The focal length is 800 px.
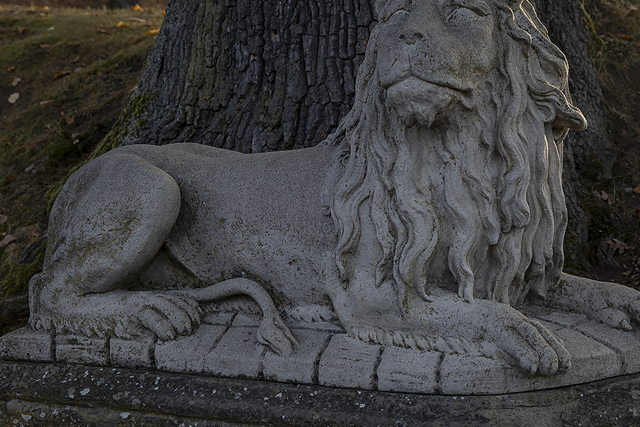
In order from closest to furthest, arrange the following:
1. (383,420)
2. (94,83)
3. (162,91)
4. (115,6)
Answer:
(383,420) < (162,91) < (94,83) < (115,6)

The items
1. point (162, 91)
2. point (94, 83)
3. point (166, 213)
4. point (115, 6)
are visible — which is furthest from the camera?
point (115, 6)

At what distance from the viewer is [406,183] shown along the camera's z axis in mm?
2818

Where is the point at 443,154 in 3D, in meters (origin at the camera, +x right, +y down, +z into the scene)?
(0.44, -0.21, 2.82)

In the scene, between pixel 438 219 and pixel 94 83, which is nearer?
pixel 438 219

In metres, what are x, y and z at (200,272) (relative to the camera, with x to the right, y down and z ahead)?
(-0.49, 0.24, 3.33)

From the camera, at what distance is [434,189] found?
9.30ft

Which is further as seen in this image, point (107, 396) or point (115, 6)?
point (115, 6)

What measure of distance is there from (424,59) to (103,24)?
640cm

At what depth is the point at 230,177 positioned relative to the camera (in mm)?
3278

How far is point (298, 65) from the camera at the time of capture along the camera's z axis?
4450 mm

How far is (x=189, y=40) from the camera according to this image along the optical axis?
493 centimetres

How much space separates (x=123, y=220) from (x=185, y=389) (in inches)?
28.2

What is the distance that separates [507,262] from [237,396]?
107 centimetres

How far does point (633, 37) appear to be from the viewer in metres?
6.23

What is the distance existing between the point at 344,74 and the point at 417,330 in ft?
6.27

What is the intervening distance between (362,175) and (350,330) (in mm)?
571

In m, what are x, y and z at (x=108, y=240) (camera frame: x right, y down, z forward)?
(-0.82, 0.10, 3.18)

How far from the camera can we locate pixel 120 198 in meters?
3.20

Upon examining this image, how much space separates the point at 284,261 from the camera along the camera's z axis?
3123mm

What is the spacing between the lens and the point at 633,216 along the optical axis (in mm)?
4762

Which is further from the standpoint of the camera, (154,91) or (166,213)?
(154,91)

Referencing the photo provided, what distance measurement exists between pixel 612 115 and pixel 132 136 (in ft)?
10.6
